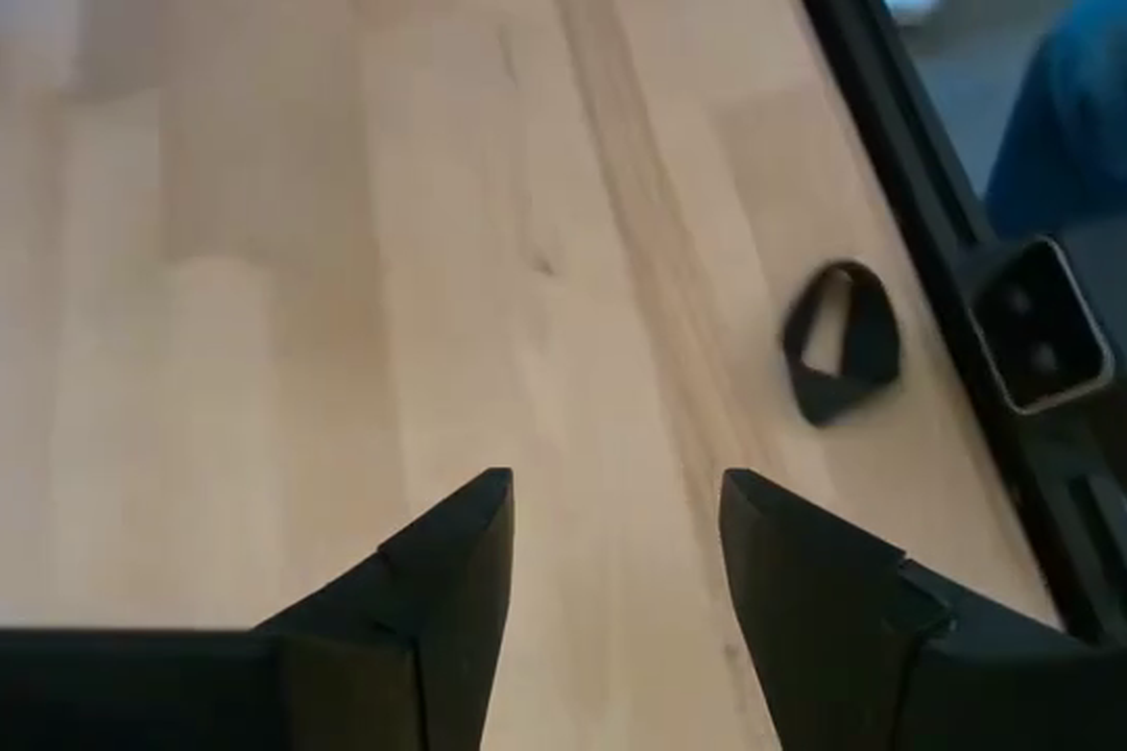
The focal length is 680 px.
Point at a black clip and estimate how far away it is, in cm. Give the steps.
Location: (844, 343)
Endpoints: (821, 269), (857, 404)
Apparent size = √((857 - 821)² + (404 - 269)²) = 140 px
Actual size ≈ 4.9 cm
Depth = focal length × actual size / apparent size = 680 × 4.9 / 140 = 23.8 cm
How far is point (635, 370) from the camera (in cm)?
23.9
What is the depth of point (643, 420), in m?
0.233
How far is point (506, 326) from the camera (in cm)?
25.2
